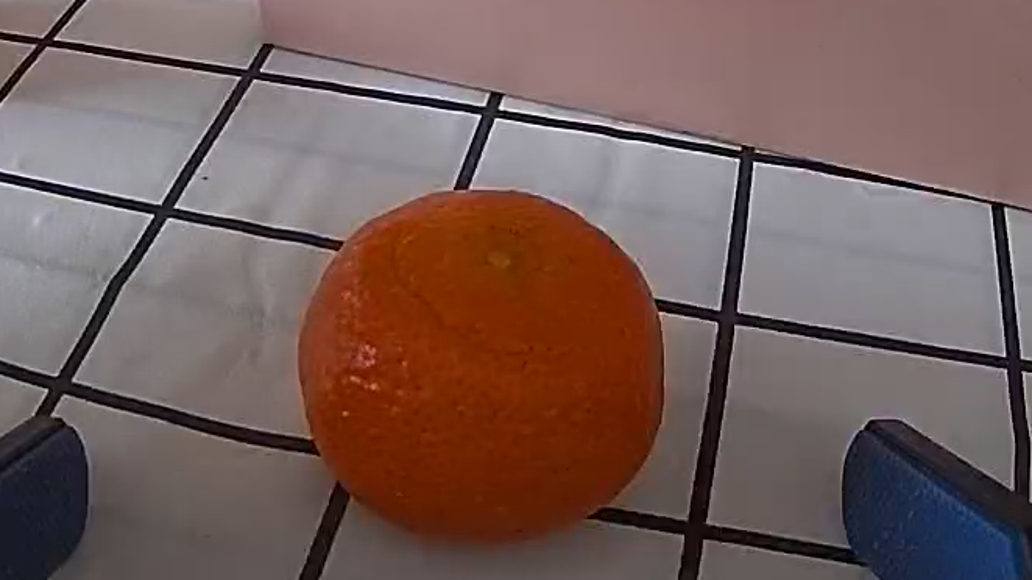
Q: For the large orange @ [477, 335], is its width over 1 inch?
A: Yes
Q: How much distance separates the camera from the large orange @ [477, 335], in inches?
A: The depth is 5.2 inches.
